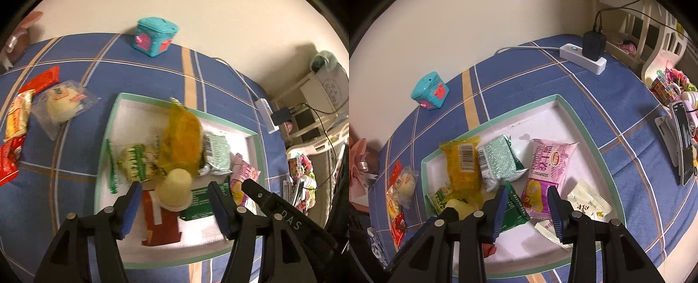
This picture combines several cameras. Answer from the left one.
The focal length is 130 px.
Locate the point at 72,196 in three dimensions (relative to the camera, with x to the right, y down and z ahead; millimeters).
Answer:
(-134, 62, 131)

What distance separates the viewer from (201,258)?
0.467 feet

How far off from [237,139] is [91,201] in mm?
289

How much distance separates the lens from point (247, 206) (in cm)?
20.8

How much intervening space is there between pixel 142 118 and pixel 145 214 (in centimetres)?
13.6

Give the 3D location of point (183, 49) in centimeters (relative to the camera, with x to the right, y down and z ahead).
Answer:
(2.9, -29.8, 31.5)

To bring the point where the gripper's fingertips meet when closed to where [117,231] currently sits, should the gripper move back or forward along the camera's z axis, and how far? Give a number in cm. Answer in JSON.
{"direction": "back", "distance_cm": 7.0}

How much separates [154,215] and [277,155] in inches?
15.92

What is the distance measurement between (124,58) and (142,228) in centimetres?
31.4

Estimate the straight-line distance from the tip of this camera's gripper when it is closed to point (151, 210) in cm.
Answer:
4.5

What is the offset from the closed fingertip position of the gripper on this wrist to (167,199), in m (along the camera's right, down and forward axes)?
(-0.007, 0.022, 0.013)

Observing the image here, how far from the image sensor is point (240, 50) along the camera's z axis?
31.3 centimetres

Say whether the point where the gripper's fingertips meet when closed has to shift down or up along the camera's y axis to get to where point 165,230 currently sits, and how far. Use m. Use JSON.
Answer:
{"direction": "down", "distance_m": 0.061}

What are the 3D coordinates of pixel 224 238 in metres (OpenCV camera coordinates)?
(0.091, 0.159, 0.188)

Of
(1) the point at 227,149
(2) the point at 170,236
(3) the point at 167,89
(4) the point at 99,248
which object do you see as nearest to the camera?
(4) the point at 99,248

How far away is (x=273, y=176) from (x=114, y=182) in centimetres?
38.5

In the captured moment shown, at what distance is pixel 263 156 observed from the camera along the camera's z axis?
29.4 centimetres

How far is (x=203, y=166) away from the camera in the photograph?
0.614 feet

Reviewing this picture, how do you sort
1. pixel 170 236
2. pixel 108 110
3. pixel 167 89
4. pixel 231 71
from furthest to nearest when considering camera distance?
pixel 231 71 > pixel 167 89 > pixel 108 110 > pixel 170 236

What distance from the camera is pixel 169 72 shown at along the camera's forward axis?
0.829 ft

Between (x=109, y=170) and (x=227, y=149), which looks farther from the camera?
(x=227, y=149)

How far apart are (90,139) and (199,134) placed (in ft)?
0.495

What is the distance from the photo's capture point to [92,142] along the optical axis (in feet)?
0.532

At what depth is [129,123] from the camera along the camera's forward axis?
0.187 meters

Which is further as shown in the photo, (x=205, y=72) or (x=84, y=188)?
(x=205, y=72)

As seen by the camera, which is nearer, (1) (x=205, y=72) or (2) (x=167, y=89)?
(2) (x=167, y=89)

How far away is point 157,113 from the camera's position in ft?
0.686
